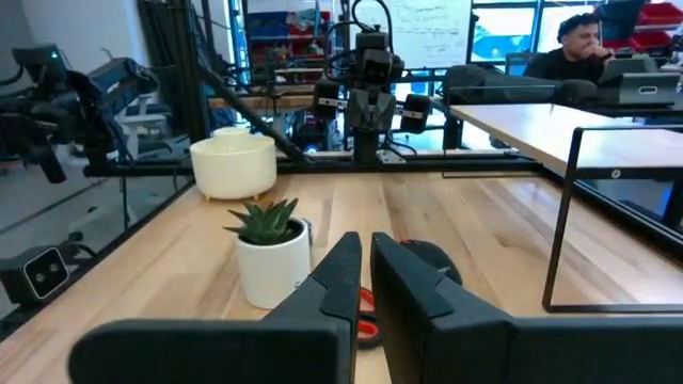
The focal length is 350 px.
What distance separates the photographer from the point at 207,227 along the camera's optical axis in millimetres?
507

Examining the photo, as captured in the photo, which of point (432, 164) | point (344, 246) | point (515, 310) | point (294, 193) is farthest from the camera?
point (432, 164)

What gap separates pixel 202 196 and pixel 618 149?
0.591 meters

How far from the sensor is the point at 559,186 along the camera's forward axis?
2.005 feet

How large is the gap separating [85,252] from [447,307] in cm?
52.4

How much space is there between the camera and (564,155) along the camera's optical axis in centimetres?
33.1

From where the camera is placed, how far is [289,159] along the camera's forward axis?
2.474ft

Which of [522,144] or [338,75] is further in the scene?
[338,75]

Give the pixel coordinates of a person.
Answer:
(582, 43)

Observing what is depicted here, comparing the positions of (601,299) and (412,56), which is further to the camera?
(412,56)

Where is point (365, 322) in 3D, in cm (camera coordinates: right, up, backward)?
(2.3, -11.8, -31.3)

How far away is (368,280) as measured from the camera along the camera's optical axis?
1.235 feet

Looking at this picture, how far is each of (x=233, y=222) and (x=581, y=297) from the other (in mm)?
445

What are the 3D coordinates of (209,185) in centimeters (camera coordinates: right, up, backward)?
(-22.5, 1.2, -59.9)

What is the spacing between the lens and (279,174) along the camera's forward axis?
72.5cm

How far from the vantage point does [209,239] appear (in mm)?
472

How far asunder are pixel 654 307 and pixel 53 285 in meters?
0.617

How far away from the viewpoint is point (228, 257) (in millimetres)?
427
